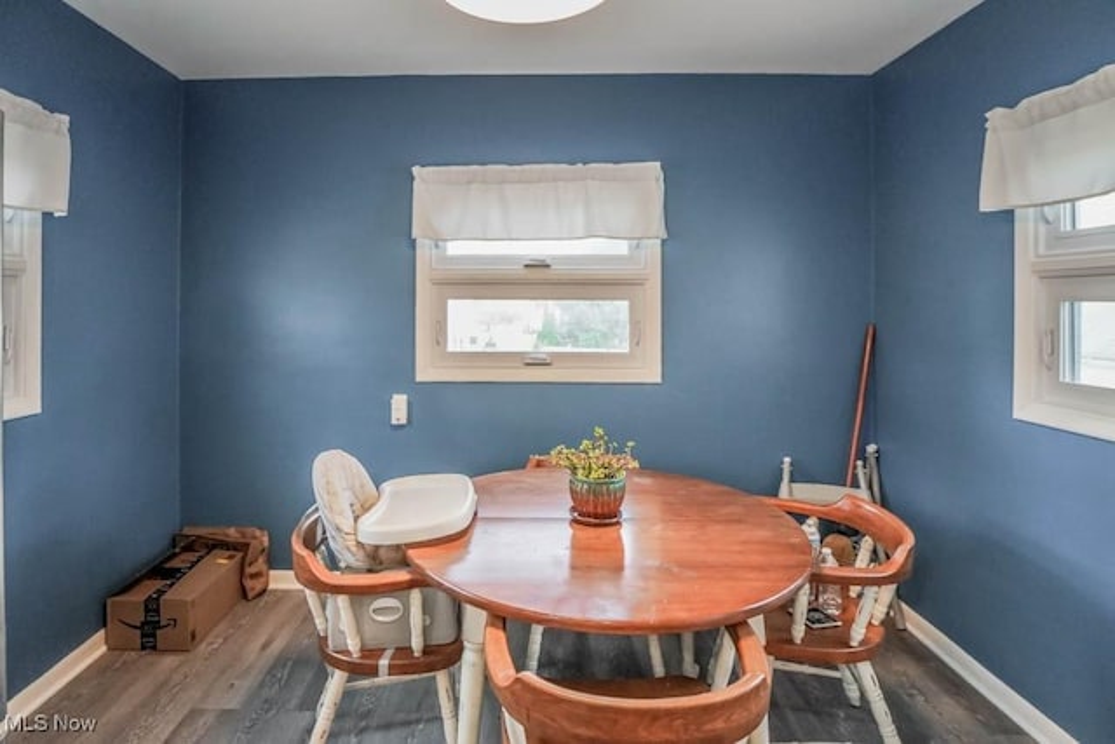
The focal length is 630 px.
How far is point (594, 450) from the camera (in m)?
1.895
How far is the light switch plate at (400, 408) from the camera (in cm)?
300.0
